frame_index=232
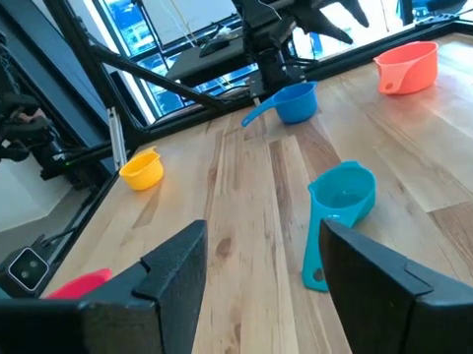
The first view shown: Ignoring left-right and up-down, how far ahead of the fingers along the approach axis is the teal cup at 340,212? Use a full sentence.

Ignoring sideways offset, the teal cup at 340,212 is ahead of the fingertips along the gripper's pointing direction by 160 millimetres.

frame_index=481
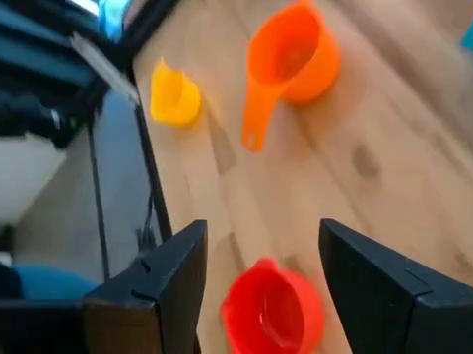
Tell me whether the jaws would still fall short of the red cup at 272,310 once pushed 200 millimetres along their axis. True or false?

false

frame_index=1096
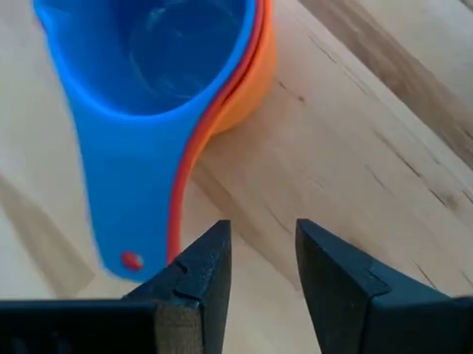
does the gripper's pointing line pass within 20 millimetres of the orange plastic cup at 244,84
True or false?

false

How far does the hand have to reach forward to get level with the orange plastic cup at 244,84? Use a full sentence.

Along where the gripper points, the separation between its tips and the orange plastic cup at 244,84 is 13 millimetres.

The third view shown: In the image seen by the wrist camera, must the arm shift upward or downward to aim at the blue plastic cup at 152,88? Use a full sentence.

To line up on the blue plastic cup at 152,88, the camera view shows the gripper should go up.

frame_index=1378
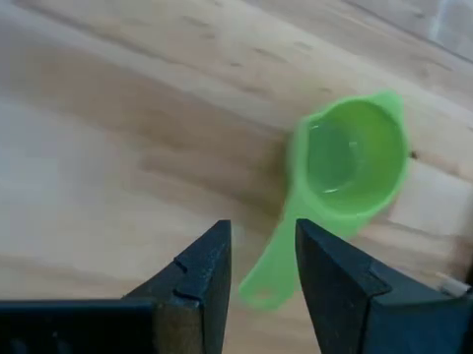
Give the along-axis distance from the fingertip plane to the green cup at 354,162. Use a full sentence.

Moving straight along its axis, the tool tip reaches the level of the green cup at 354,162 after 94 millimetres.

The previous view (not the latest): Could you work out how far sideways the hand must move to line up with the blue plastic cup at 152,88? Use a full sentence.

The arm's lateral step to align the jaws with the blue plastic cup at 152,88 is 50 millimetres left.

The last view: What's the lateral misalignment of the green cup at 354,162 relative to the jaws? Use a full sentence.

The left/right displacement of the green cup at 354,162 relative to the tool tip is 62 millimetres right.

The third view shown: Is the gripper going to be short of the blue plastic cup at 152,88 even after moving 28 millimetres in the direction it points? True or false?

true

